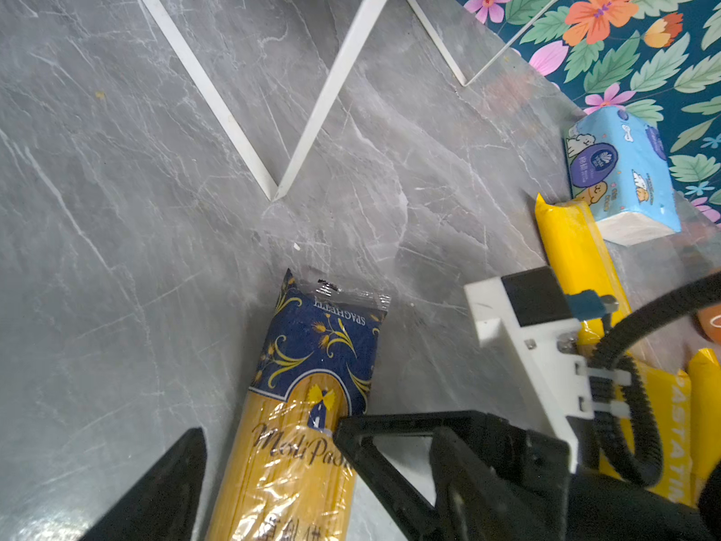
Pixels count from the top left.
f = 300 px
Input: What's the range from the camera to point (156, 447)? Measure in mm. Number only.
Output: 152
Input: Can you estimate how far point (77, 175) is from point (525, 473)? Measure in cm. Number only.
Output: 26.6
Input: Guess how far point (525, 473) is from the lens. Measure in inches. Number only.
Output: 4.6
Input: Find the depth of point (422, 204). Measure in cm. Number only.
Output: 29.7
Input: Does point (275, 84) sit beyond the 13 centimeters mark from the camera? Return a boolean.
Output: True
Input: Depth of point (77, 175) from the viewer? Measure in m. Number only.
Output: 0.164
